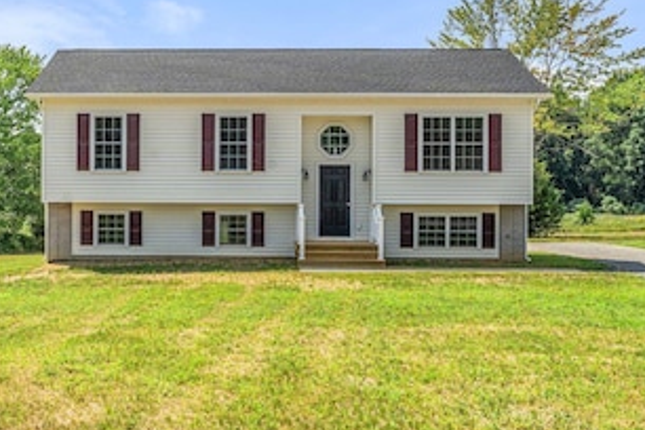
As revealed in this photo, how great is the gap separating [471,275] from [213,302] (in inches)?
253

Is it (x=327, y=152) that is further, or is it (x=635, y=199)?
(x=635, y=199)

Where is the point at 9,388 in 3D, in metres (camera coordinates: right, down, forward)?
(-3.02, 1.66, 6.25)

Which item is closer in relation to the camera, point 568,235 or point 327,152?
point 327,152

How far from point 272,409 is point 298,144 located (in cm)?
1209

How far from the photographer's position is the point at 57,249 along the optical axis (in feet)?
58.0

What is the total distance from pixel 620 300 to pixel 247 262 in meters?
9.33

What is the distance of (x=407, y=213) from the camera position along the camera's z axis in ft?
58.1

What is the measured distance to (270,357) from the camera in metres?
7.41

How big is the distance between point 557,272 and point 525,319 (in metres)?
6.39

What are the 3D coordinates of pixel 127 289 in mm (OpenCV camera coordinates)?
(-3888, 1461, 12749)

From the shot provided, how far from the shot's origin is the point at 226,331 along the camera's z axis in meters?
8.76

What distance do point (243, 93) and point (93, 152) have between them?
14.6ft

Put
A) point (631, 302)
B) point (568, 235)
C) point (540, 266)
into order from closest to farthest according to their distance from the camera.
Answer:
point (631, 302)
point (540, 266)
point (568, 235)

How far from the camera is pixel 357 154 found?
57.9ft

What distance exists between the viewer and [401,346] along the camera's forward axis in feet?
25.8

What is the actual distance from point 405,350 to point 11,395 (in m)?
4.22

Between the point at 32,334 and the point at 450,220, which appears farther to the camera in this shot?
the point at 450,220

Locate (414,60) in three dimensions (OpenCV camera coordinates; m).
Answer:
(2.84, -4.81, 19.02)

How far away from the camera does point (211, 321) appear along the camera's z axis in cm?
951

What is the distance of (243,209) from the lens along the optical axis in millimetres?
17904

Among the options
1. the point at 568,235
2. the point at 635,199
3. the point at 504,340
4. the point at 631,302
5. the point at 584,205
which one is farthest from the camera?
the point at 635,199

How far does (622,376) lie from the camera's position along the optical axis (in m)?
6.60
